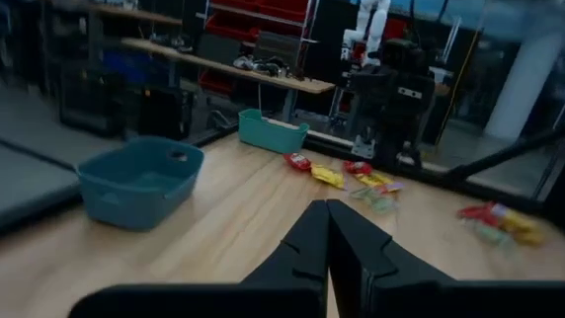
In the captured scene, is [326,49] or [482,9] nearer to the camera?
[326,49]

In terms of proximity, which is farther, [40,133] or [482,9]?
[482,9]

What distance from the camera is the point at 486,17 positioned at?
381.6cm

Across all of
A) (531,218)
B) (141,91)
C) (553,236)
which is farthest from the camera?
(141,91)

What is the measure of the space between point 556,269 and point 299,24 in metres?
3.359

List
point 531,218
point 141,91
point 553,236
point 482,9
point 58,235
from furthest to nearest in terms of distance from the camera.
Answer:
point 482,9, point 141,91, point 531,218, point 553,236, point 58,235

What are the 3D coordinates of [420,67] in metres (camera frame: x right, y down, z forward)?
(0.257, -0.170, 0.585)

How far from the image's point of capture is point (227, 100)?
135.96 inches

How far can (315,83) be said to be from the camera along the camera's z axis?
2792 millimetres

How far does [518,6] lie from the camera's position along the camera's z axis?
372.4 cm

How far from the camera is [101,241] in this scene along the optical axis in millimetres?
341

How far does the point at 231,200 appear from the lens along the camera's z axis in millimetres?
474

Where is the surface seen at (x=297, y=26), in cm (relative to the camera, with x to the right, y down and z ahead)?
(16.7, -143.0, 343.6)

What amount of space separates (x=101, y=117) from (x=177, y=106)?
702 mm

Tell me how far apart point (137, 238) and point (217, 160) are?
26.3cm

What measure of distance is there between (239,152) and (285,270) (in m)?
0.608

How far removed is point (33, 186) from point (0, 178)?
19.3cm

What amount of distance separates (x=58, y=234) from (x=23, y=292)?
8.0 cm

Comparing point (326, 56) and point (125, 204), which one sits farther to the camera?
point (326, 56)

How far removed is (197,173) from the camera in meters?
0.456

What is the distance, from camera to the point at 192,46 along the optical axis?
2.917 meters

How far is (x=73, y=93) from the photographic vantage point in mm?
2657

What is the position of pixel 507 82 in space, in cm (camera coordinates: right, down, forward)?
(286.4, -97.6, 393.5)
